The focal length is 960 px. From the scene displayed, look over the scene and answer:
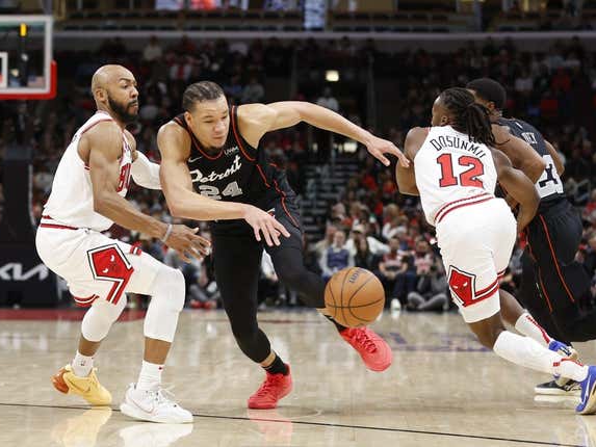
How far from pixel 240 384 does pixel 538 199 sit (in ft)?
7.37

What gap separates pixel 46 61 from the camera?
1336 cm

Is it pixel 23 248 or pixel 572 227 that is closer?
pixel 572 227

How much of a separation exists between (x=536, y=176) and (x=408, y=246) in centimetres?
925

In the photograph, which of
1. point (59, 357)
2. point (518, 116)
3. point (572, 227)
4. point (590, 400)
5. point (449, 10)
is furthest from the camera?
point (449, 10)

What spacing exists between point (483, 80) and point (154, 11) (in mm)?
20673

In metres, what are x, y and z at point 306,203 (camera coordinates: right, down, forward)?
(0.16, -0.39, 18.60)

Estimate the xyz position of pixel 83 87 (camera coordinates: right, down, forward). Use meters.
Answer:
(-4.97, -3.15, 22.17)

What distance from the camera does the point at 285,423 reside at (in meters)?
4.77

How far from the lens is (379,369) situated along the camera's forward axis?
5272 millimetres

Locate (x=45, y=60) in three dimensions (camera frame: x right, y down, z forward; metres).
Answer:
(-3.55, -2.28, 13.39)

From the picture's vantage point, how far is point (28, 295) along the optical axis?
45.0ft

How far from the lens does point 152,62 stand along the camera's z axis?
22.8 meters

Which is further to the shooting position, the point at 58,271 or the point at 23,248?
the point at 23,248

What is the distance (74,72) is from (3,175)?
33.3ft

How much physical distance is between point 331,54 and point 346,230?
8.39 m

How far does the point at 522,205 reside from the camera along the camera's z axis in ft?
17.7

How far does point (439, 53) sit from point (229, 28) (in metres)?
5.43

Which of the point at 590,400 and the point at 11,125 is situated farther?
the point at 11,125

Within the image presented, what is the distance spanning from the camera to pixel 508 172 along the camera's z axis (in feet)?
17.3

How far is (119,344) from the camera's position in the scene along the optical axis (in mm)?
8683

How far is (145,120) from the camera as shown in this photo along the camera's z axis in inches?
824

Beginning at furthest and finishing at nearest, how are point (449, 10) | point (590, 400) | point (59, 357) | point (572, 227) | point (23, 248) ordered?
point (449, 10)
point (23, 248)
point (59, 357)
point (572, 227)
point (590, 400)
